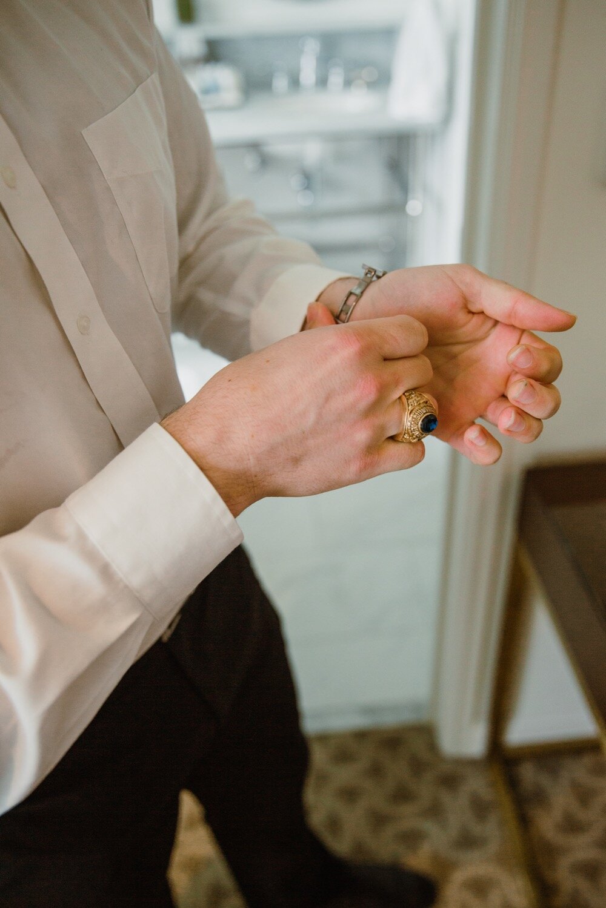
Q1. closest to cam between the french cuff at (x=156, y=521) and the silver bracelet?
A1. The french cuff.

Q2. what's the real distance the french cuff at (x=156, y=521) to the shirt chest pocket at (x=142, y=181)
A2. ~0.229 meters.

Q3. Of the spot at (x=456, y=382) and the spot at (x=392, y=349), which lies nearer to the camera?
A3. The spot at (x=392, y=349).

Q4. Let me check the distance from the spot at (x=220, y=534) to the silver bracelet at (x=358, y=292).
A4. ~0.224 meters.

